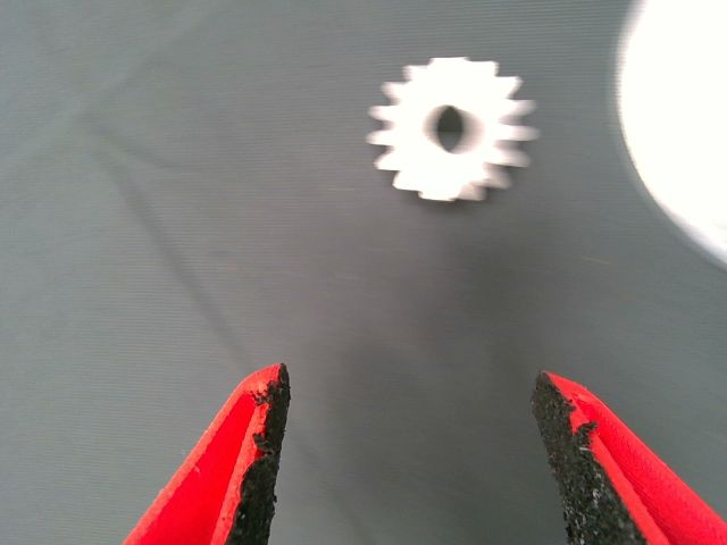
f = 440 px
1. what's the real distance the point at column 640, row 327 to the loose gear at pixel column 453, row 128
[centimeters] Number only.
9.0
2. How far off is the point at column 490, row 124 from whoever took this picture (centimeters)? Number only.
13.4
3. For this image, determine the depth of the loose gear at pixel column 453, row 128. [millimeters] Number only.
141
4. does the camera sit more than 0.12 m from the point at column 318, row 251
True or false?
true
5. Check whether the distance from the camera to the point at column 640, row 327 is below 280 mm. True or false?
true
